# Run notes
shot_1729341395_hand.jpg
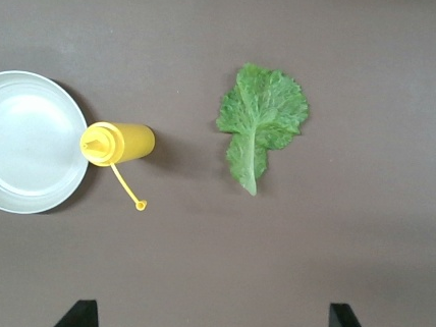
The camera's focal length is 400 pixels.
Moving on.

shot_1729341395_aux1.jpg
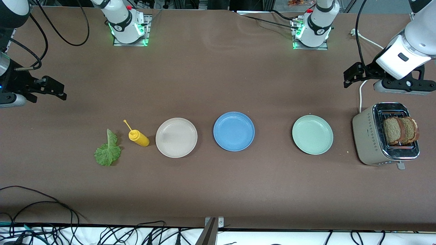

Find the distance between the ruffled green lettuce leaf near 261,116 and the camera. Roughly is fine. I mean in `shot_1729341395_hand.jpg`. about 21 inches
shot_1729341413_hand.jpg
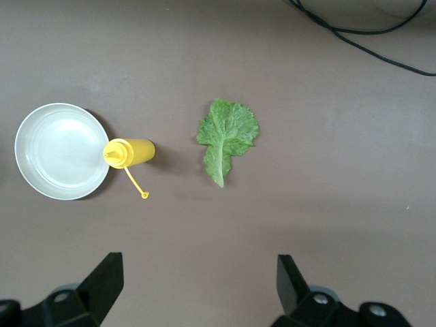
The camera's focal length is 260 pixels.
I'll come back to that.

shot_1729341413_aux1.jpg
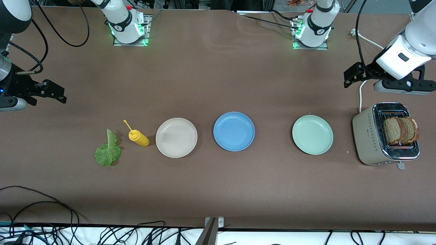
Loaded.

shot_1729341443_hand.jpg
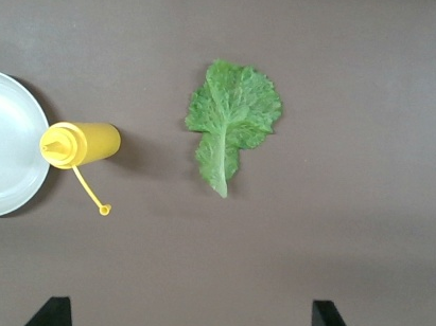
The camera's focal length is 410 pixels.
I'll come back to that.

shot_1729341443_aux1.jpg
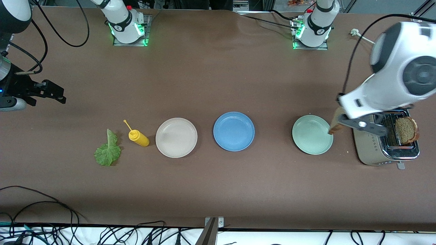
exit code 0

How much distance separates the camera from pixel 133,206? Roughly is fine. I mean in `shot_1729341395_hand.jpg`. about 23 inches
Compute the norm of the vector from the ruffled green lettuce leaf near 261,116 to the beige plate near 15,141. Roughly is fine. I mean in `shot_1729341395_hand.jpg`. about 14 inches
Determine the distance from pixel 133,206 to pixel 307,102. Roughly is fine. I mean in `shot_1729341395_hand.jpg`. about 11 inches
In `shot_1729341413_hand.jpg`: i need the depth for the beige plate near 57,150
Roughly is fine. about 22 inches
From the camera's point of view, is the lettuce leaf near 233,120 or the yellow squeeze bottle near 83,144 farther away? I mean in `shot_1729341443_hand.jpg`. the lettuce leaf
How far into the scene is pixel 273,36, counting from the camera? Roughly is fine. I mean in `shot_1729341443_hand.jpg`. about 21 inches
